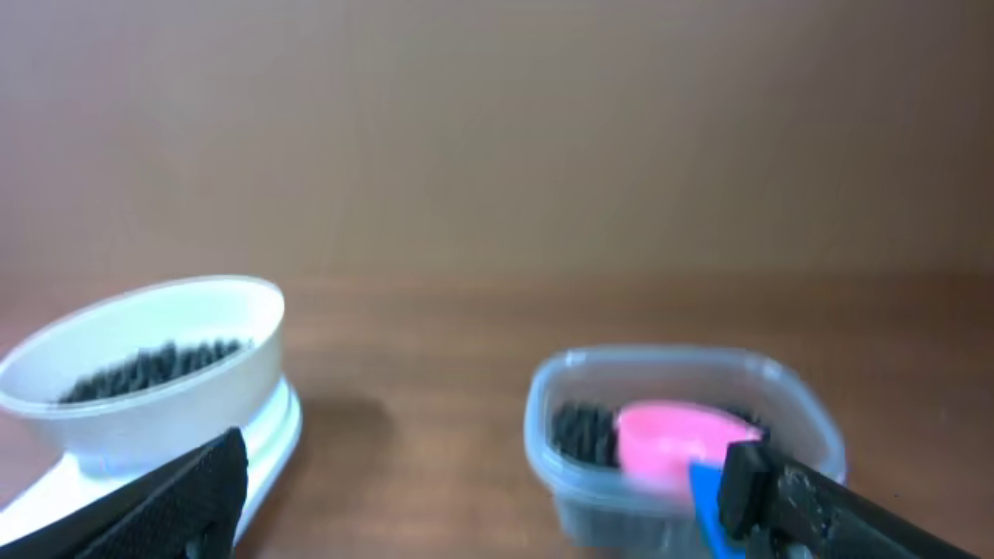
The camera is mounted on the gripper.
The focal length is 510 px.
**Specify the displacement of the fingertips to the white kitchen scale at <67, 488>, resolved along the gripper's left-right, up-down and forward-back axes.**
Travel 10.8 in to the left, 7.2 in down and 6.4 in forward.

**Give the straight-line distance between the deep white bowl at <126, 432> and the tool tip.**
That's about 11.0 in.

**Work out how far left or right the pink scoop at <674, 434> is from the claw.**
4.3 in to the right to line up with the pink scoop at <674, 434>.

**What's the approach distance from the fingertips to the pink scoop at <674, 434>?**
6.5 in forward.

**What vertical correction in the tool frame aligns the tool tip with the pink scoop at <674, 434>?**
For the arm to point straight at the pink scoop at <674, 434>, its up/down shift in the gripper's own frame is 5.5 in down.

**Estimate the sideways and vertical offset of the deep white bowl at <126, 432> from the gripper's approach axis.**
In the gripper frame, pointing the fingers straight at the deep white bowl at <126, 432> calls for a shift of 8.1 in to the left and 4.9 in down.

